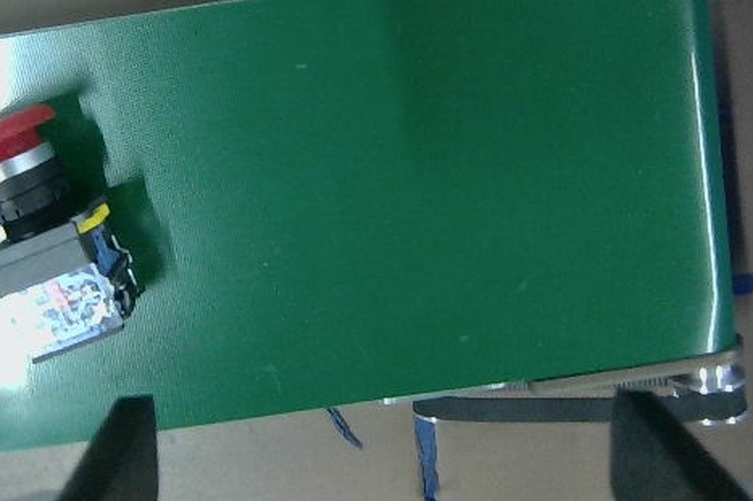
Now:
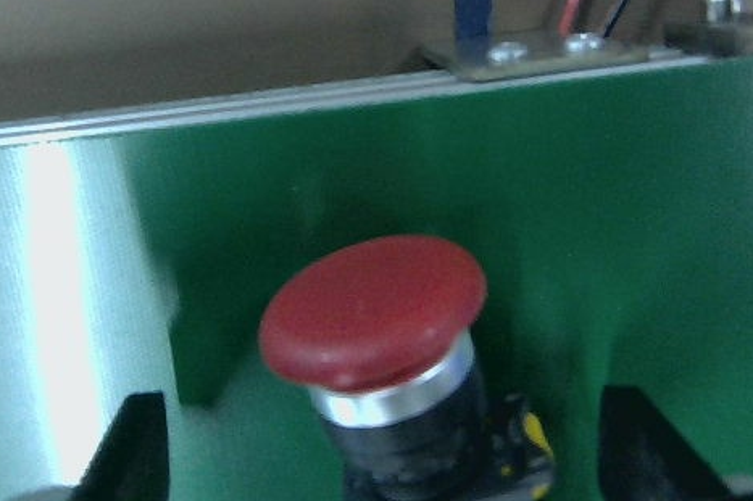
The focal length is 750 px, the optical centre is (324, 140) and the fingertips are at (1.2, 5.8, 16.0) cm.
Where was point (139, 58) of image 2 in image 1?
[162, 4]
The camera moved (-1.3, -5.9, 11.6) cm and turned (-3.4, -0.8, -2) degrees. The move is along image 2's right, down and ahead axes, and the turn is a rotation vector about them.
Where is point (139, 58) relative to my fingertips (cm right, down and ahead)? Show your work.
Match in image 1: (162, 4)
Lens distortion: small
With the camera's turn undone = (162, 4) rotated by (3.4, 0.8, 2) degrees = (177, -48)
Disparity in y = -48 - 58 = -106 px
Pixels from centre = -48 - 140 = -188 px
Depth = (focal length · move down - pixels from centre · move ahead) / disparity = (750 · (-5.9) - (-188) · 11.6) / (-106) = (-4425 - (-2180.8)) / (-106) = -2244.2 / (-106) = 21.2 cm
Right of the camera = (x - centre x) · depth / focal length = (139 - 324) · 21.2 / 750 = -5.2 cm
Down from the camera = (y - centre y) · depth / focal length = (58 - 140) · 21.2 / 750 = -2.3 cm
From the fingertips = (right, down, depth) - fingertips = (-5.2, -2.3, 21.2) - (1.2, 5.8, 16.0) = (-6.4, -8.1, 5.2) cm
Between the fingers? no
